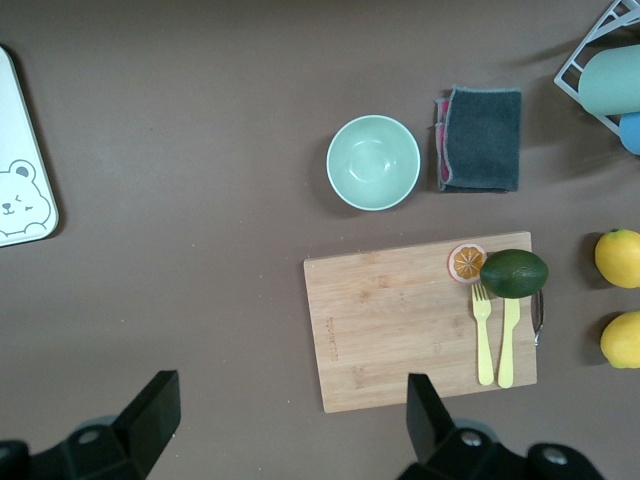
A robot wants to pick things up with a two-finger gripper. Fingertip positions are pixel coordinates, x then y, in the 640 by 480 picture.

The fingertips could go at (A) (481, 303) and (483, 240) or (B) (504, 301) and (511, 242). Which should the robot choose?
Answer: B

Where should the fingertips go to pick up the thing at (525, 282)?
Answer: [[495, 301], [526, 243]]

